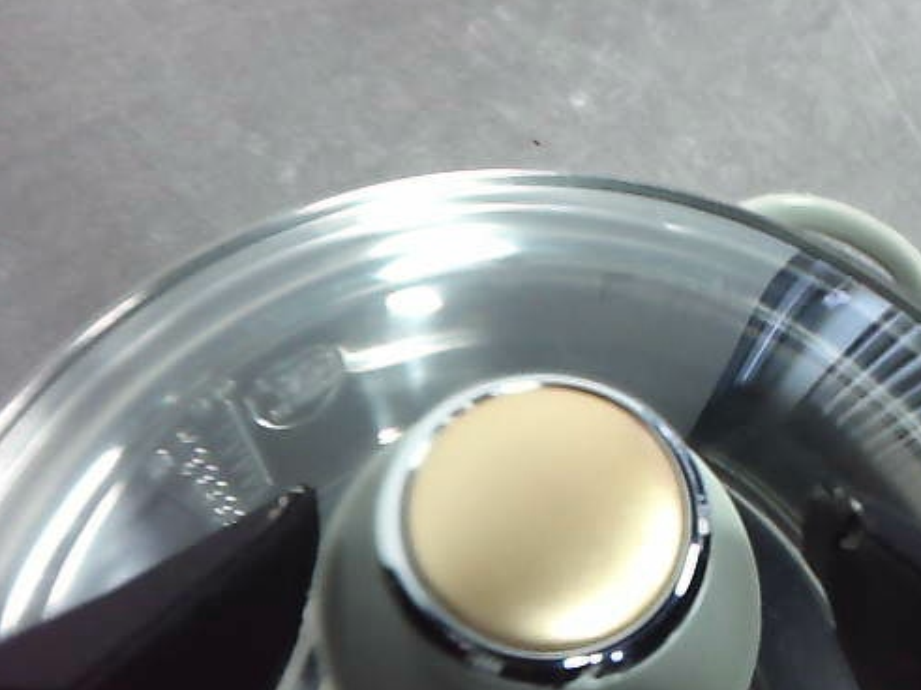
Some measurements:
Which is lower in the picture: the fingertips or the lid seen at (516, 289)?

the fingertips

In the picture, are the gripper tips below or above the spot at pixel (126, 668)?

above

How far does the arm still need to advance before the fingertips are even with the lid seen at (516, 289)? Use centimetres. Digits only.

10.5

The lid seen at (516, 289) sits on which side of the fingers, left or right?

left

